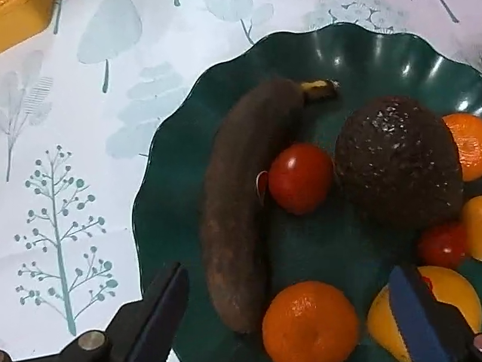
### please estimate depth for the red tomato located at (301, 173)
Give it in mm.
roughly 182 millimeters

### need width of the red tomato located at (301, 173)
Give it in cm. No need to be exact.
roughly 4 centimeters

